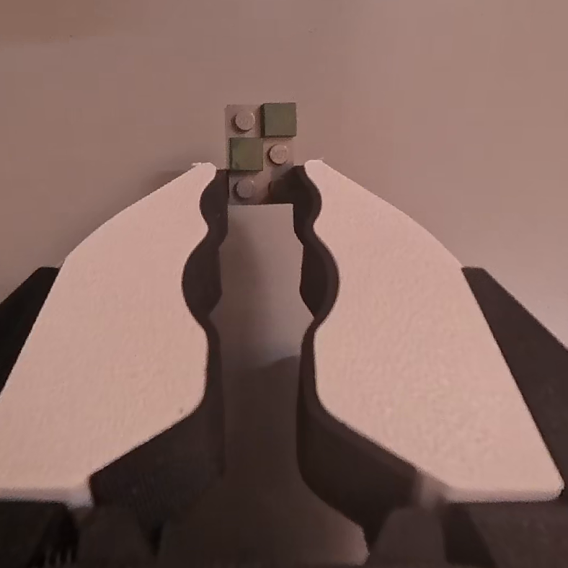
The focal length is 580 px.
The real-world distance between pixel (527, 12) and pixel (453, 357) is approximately 7 inches.
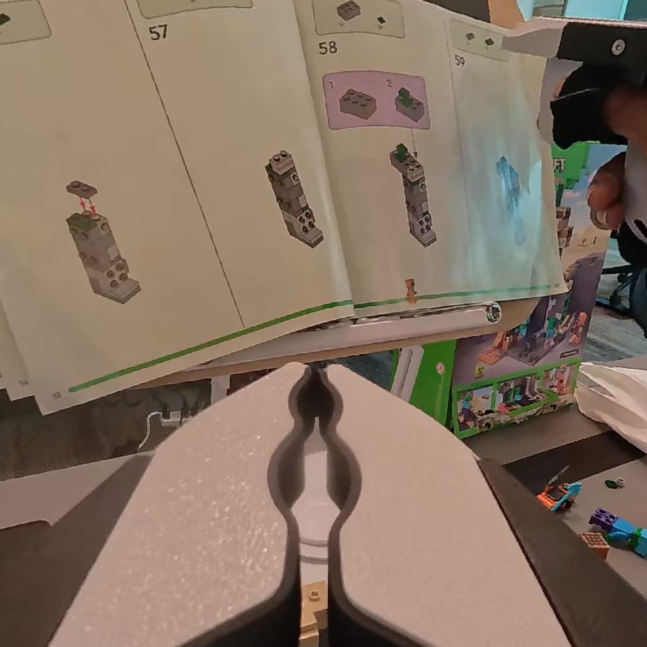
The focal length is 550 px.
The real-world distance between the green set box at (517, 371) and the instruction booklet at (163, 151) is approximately 16 inches.
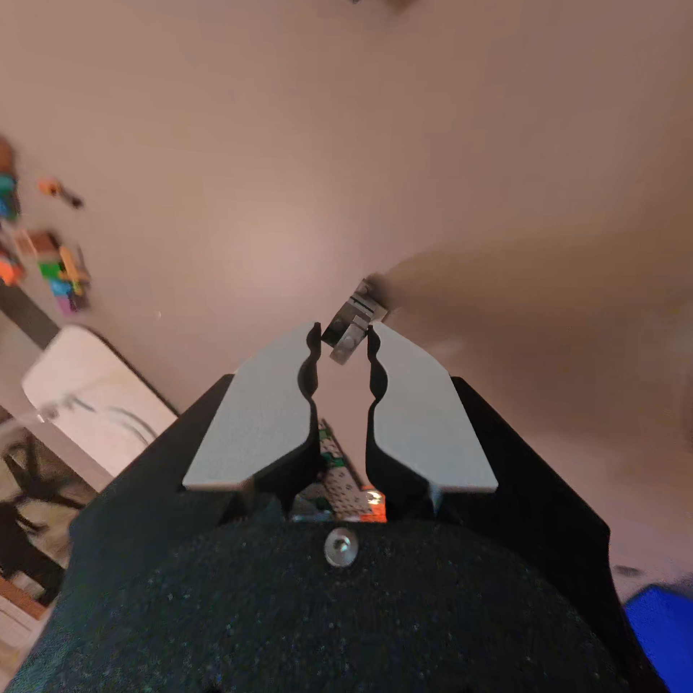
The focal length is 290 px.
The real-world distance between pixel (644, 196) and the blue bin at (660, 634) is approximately 12 inches.
